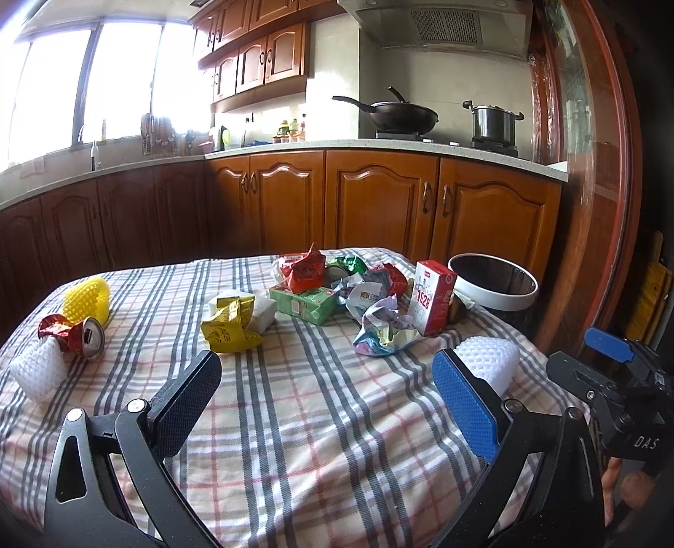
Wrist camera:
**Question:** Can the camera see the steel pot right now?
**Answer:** yes

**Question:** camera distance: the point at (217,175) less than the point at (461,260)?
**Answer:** no

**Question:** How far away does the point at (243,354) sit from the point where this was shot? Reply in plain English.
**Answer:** About 10.5 inches from the camera.

